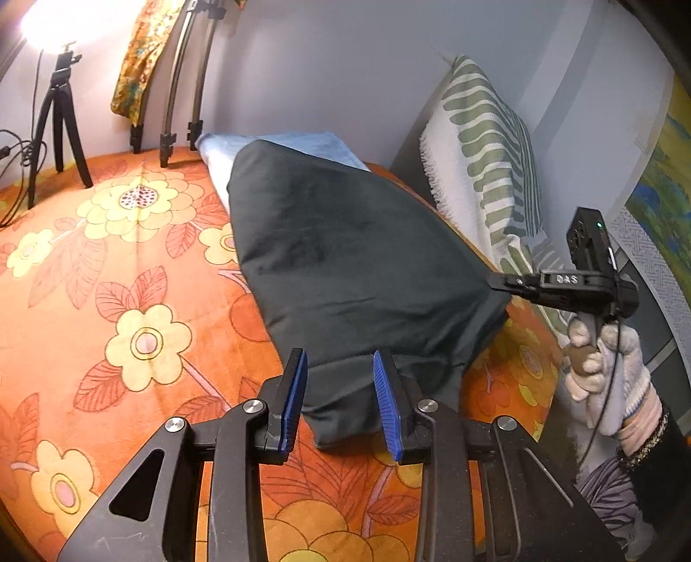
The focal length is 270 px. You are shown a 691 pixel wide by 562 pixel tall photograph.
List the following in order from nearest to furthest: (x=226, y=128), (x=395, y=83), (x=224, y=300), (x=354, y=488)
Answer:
(x=354, y=488) < (x=224, y=300) < (x=226, y=128) < (x=395, y=83)

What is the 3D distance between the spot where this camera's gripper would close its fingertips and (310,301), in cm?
5.9

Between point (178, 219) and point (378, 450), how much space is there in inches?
10.56

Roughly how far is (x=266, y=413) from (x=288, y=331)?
98 mm

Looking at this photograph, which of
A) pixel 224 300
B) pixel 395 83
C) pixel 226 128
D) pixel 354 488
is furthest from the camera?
pixel 395 83

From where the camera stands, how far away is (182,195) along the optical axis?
25.4 centimetres

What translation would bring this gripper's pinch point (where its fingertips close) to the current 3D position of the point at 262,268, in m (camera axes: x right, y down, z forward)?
(-0.058, -0.047, 0.061)

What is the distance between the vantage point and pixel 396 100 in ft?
1.607

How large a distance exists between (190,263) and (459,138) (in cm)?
57.9

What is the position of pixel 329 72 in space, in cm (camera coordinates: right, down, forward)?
(-2.0, -39.2, 37.2)

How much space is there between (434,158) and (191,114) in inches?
19.98

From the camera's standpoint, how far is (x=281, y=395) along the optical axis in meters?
0.081

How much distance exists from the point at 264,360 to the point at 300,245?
8.9 cm

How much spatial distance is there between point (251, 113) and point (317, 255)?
34.9 cm

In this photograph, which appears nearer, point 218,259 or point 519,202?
point 218,259

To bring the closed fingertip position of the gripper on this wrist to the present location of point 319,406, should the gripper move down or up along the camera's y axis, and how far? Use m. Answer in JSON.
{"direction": "down", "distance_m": 0.034}

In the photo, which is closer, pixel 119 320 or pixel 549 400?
pixel 119 320

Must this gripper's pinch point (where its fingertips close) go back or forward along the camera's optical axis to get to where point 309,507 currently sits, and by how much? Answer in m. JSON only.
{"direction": "back", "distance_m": 0.024}

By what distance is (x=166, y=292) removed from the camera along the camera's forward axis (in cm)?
16.8

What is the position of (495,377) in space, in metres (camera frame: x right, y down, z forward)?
(0.164, 0.098, 0.234)

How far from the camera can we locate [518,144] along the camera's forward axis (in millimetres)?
570

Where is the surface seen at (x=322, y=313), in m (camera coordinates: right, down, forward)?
(-0.012, 0.019, 0.176)

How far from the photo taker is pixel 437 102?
1.643 feet

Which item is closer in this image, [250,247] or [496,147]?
[250,247]

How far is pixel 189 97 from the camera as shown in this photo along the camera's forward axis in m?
0.282

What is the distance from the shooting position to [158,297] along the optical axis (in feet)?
0.530

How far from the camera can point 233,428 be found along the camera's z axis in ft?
0.206
